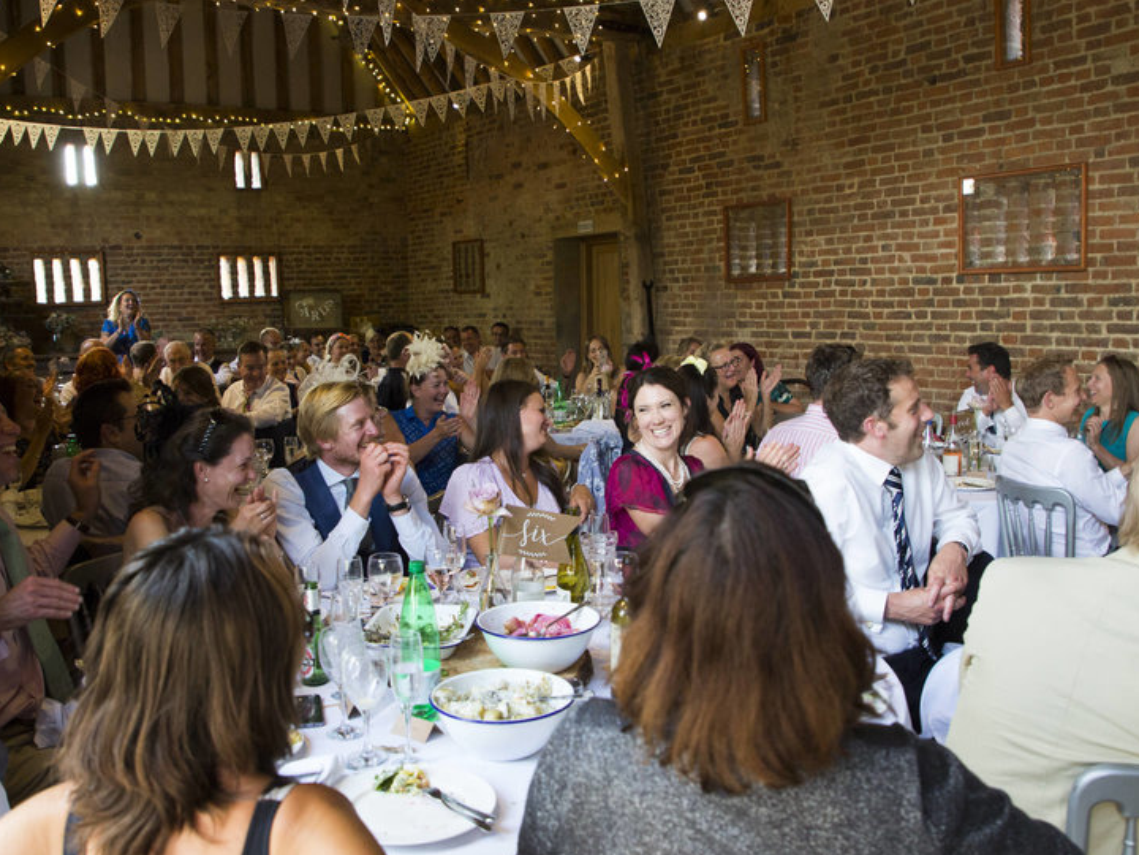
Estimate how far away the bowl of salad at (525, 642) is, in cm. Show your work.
Opposite edges: (477, 622), (600, 622)
Actual size across the line of sight ≈ 26.8 cm
Apparent size = 600 − 477 = 123 px
Focal length ≈ 1010 px
Depth = focal length × actual size ÷ apparent size = 1010 × 26.8 ÷ 123 = 220.1 cm
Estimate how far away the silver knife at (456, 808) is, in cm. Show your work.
Opposite edges: (423, 790), (494, 826)
Actual size across the line of sight ≈ 12.6 cm
Apparent size = √((494 − 423)² + (826 − 790)²) = 80 px
Depth = focal length × actual size ÷ apparent size = 1010 × 12.6 ÷ 80 = 159.1 cm
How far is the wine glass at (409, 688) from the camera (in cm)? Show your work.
Opposite edges: (407, 630), (406, 763)
Actual size across the line of sight ≈ 25.1 cm
Apparent size = √((407 − 406)² + (763 − 630)²) = 133 px
Depth = focal length × actual size ÷ apparent size = 1010 × 25.1 ÷ 133 = 190.6 cm
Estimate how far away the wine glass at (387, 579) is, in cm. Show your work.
Opposite edges: (382, 551), (382, 605)
Actual size across the line of sight ≈ 14.1 cm
Apparent size = 605 − 551 = 54 px
Depth = focal length × actual size ÷ apparent size = 1010 × 14.1 ÷ 54 = 263.7 cm
